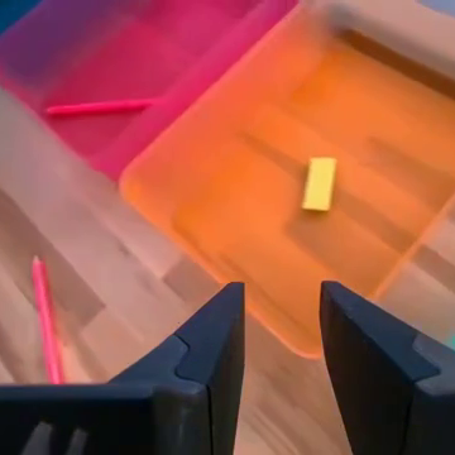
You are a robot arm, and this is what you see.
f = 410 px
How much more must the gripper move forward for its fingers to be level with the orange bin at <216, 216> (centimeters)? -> 22.4 centimeters
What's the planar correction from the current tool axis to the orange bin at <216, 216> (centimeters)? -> 3.7 centimeters to the left, 5.4 centimeters down
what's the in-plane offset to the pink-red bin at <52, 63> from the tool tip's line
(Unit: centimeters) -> 21.7 centimeters to the left, 6.8 centimeters up
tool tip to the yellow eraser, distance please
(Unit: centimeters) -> 22.6 centimeters
